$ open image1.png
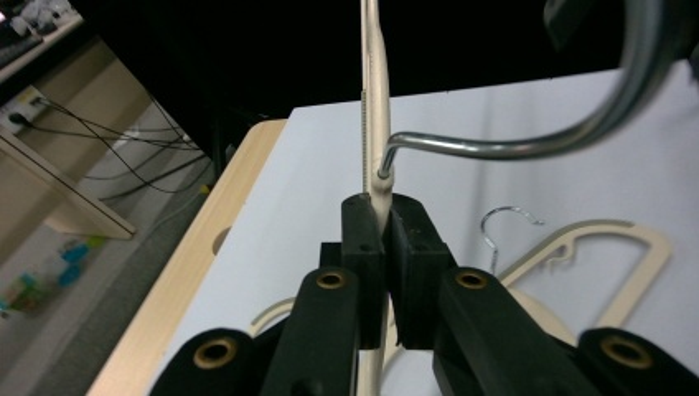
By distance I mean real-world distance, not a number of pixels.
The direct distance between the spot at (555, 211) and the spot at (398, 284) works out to three hundred four millimetres.
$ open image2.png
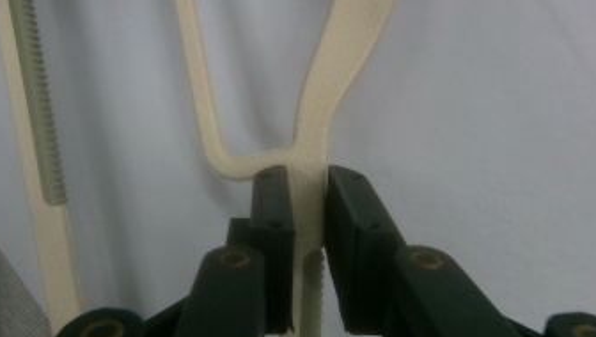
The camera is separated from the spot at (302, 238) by ninety-two millimetres.
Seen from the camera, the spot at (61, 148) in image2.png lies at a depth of one hundred thirty-three millimetres.
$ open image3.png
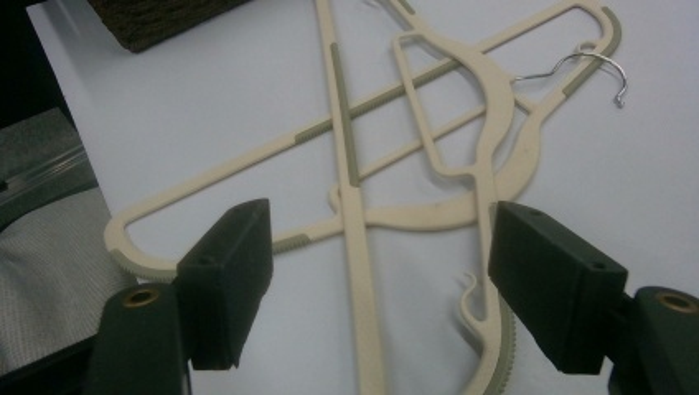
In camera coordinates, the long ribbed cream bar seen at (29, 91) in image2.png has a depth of ninety-one millimetres.
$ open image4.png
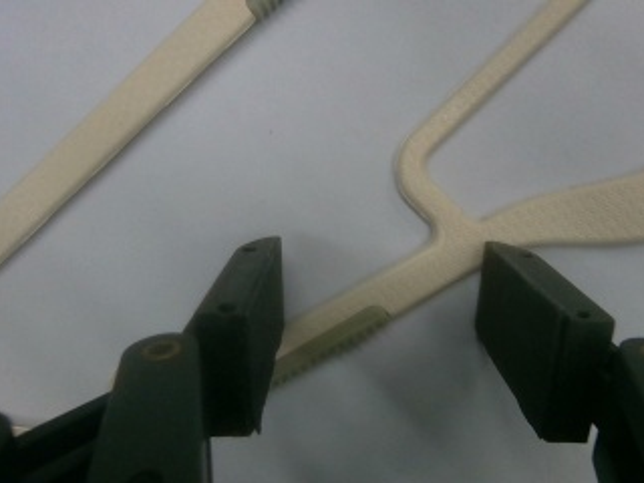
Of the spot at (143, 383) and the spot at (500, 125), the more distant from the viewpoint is the spot at (500, 125).
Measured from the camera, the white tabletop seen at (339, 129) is ninety-six millimetres away.
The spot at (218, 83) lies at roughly one hundred five millimetres from the camera.
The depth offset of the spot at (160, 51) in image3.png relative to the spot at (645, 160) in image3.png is one hundred twenty-four millimetres.
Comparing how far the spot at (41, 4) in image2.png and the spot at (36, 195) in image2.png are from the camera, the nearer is the spot at (36, 195) in image2.png.
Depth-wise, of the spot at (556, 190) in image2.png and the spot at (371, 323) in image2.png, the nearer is the spot at (371, 323) in image2.png.
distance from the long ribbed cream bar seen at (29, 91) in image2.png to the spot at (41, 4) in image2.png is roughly sixty millimetres
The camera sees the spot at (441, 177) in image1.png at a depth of three hundred ninety-nine millimetres.
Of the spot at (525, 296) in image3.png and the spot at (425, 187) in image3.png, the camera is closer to the spot at (525, 296) in image3.png.
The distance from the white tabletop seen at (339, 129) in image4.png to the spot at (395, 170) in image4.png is sixteen millimetres.
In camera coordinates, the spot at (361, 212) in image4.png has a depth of ninety-four millimetres.
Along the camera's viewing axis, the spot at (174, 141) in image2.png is one hundred thirty-six millimetres out.
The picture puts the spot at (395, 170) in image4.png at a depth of ninety millimetres.
